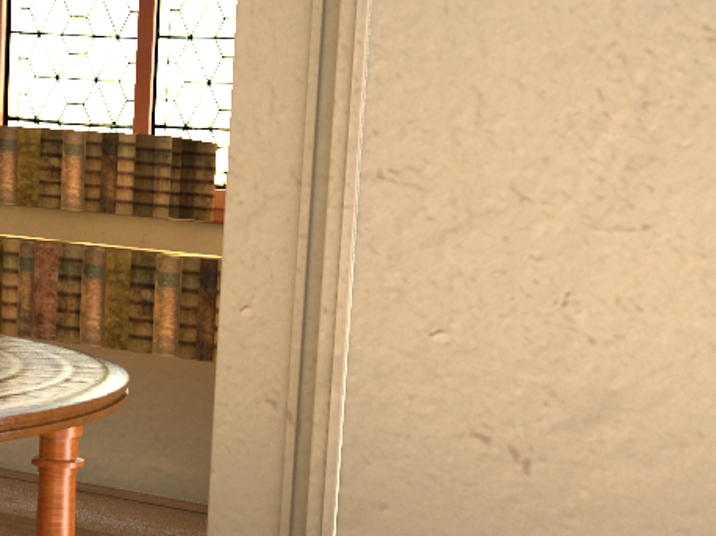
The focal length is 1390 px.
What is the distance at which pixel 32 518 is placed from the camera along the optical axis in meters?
5.25

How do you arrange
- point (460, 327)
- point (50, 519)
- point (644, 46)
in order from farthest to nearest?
1. point (460, 327)
2. point (644, 46)
3. point (50, 519)

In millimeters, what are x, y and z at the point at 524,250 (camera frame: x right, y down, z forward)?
(476, -50, 3967)

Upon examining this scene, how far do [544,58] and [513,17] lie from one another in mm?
150

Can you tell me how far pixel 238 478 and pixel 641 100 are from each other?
5.86ft

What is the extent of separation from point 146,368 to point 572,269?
246 centimetres

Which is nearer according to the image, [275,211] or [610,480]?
[610,480]

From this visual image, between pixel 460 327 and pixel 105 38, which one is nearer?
pixel 460 327

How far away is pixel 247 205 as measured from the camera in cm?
451

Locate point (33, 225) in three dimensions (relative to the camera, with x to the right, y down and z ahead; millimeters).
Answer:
(-1366, -169, 6084)

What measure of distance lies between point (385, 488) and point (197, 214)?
1533 mm

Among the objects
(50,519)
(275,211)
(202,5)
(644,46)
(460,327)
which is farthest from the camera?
(202,5)

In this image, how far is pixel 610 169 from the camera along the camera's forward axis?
12.6 feet

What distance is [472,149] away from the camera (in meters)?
4.04

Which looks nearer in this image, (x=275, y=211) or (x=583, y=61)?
(x=583, y=61)

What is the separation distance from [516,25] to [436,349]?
952 mm

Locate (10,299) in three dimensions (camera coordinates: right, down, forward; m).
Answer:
(-1.28, 0.12, 5.30)

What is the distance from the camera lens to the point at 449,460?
408cm

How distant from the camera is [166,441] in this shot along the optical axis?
577cm

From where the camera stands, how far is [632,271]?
382 centimetres

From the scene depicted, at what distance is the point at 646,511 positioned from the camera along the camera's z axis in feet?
12.4

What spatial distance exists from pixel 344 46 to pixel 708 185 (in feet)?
3.91

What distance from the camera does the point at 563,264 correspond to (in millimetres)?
3910
